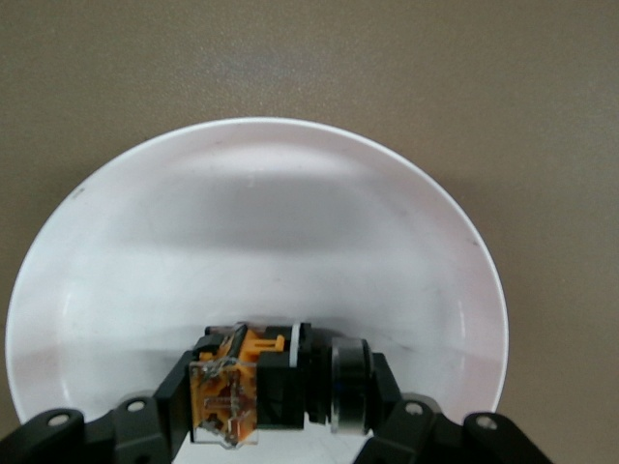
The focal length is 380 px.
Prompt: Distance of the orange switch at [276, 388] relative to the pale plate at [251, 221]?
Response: The straight-line distance between the pale plate at [251, 221] and the orange switch at [276, 388] is 2.4 inches.

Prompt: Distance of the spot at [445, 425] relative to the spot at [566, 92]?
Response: The straight-line distance between the spot at [566, 92] and the spot at [445, 425] is 5.2 inches.

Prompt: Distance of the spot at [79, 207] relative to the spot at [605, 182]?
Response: The straight-line distance between the spot at [605, 182] and the spot at [79, 207] is 7.9 inches.

